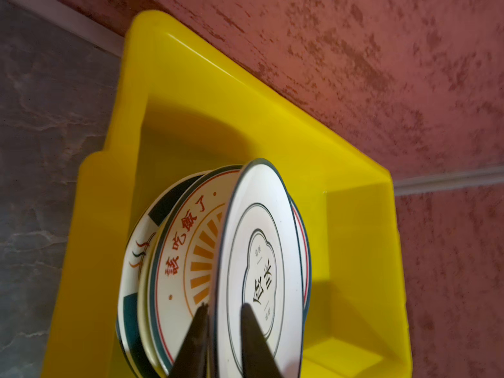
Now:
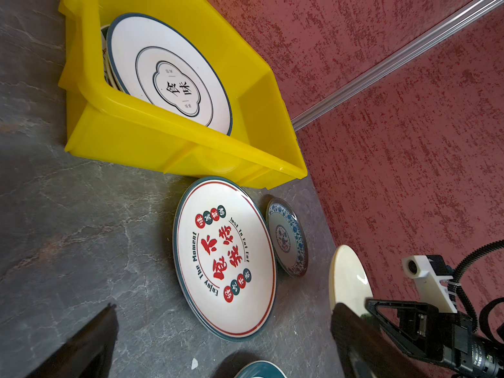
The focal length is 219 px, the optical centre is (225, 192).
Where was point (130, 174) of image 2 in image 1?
out of view
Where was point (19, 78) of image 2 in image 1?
[16, 329]
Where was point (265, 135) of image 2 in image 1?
[355, 271]
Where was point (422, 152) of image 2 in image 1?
out of view
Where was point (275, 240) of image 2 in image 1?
out of view
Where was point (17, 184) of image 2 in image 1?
out of view
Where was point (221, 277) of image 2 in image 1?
out of view
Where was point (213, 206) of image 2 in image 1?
out of view
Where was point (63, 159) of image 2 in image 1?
out of view
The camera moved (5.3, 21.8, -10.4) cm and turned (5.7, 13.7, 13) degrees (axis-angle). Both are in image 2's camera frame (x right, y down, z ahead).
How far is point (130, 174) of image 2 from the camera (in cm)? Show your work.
In image 1: out of view, so can't triangulate
Estimated depth ≈ 24.7 cm
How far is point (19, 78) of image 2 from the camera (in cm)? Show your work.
In image 1: (16, 329)
Lens distortion: small, but non-square pixels can throw off triangulation
Estimated depth ≈ 19.7 cm
